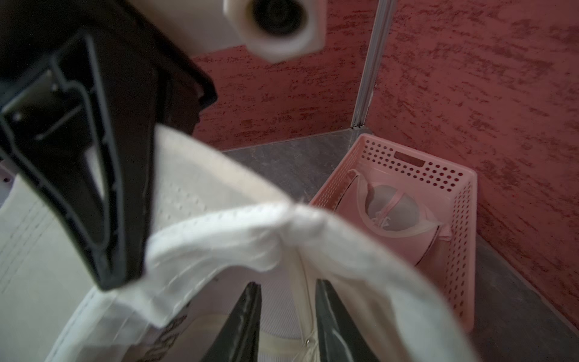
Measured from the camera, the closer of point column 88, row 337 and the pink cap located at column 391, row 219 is point column 88, row 337.
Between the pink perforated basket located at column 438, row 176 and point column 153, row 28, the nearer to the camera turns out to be point column 153, row 28.
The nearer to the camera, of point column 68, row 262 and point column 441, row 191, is point column 68, row 262.
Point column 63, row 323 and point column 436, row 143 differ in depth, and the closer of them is point column 63, row 323.
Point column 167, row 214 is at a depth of 2.8 inches.
